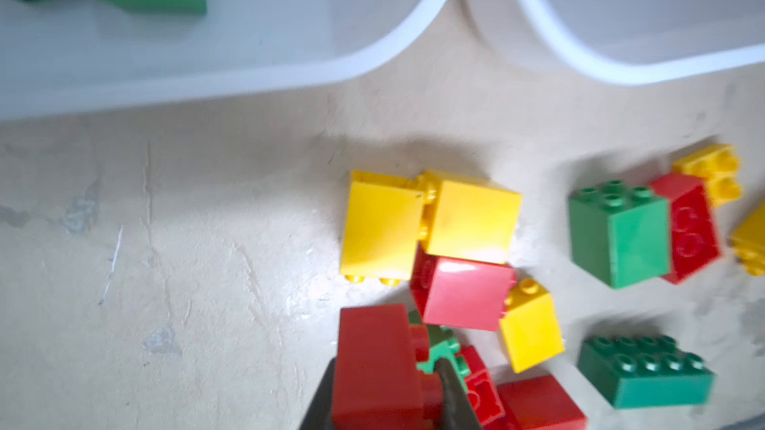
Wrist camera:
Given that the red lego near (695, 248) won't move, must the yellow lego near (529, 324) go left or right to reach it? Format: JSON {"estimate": "right"}
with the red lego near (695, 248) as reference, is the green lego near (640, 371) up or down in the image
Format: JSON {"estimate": "down"}
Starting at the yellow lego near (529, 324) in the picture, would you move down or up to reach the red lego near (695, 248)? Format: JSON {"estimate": "up"}
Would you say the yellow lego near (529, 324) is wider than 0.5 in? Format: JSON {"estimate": true}
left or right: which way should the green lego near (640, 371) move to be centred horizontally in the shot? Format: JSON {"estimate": "left"}
